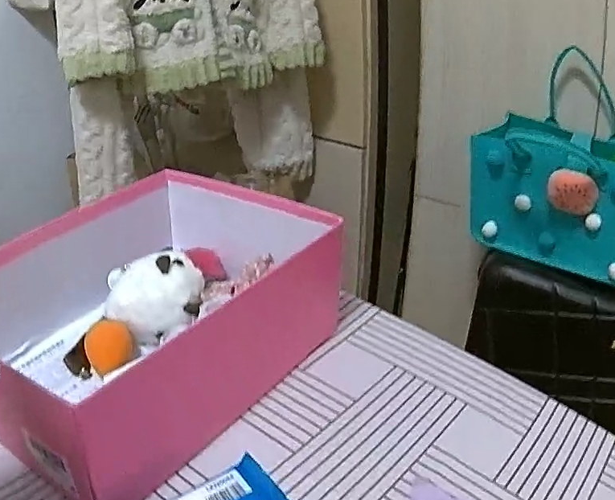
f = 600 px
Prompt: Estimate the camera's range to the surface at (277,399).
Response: 44.5 centimeters

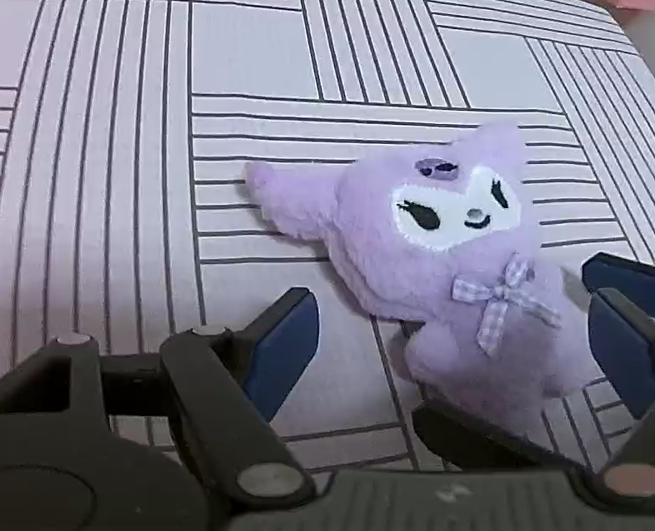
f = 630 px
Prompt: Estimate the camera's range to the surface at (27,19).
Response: 22.9 centimeters

